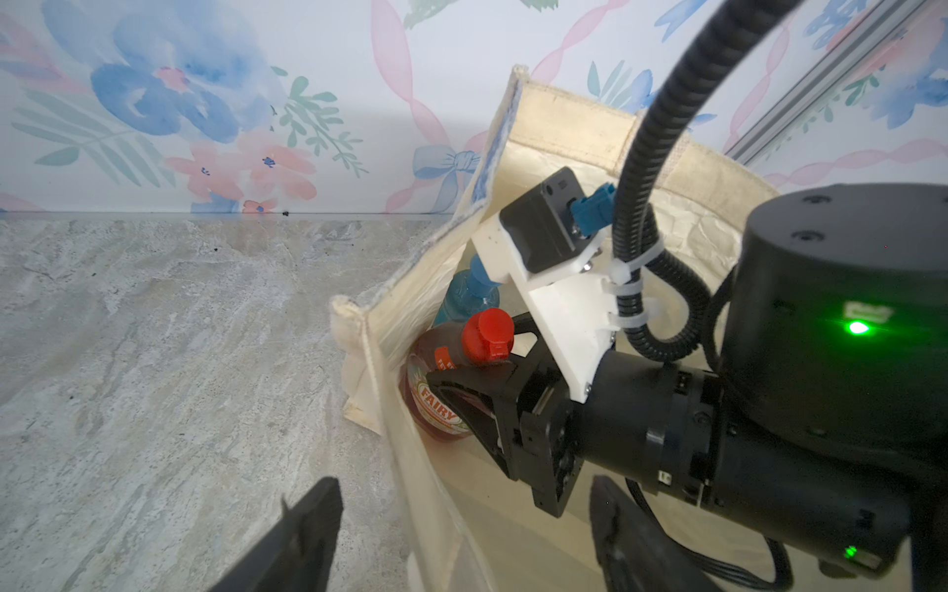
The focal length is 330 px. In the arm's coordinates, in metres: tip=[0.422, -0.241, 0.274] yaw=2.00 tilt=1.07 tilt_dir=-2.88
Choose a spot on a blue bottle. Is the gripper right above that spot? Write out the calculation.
Blue bottle: pixel (472, 294)
Going straight down, the gripper lands at: (386, 519)
Gap right in the image ≈ 0.036 m
Gap up in the image ≈ 0.142 m
Image right, in the arm's axes = (cos(yaw), sin(yaw)) = (cos(2.00), sin(2.00)) = (-0.416, 0.909)
Image up, in the arm's axes = (-sin(yaw), cos(yaw)) = (-0.909, -0.416)
Move = gap right × image right + gap up × image up = 0.036 × (-0.416, 0.909) + 0.142 × (-0.909, -0.416) = (-0.144, -0.026) m
Target = tip + move = (0.422, -0.241) + (-0.144, -0.026) = (0.278, -0.267) m
Length of the move = √((-0.144)² + (-0.026)²) = 0.146 m
Lined up (within 0.02 m)? 0.146 ≥ 0.02, so no
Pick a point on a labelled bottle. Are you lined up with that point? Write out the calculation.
Labelled bottle: pixel (475, 342)
Going straight down, the gripper lands at: (386, 519)
Gap right in the image ≈ 0.027 m
Gap up in the image ≈ 0.083 m
Image right, in the arm's axes = (cos(yaw), sin(yaw)) = (cos(2.00), sin(2.00)) = (-0.416, 0.909)
Image up, in the arm's axes = (-sin(yaw), cos(yaw)) = (-0.909, -0.416)
Move = gap right × image right + gap up × image up = 0.027 × (-0.416, 0.909) + 0.083 × (-0.909, -0.416) = (-0.087, -0.010) m
Target = tip + move = (0.422, -0.241) + (-0.087, -0.010) = (0.335, -0.251) m
Length of the move = √((-0.087)² + (-0.010)²) = 0.088 m
Lined up (within 0.02 m)? 0.088 ≥ 0.02, so no
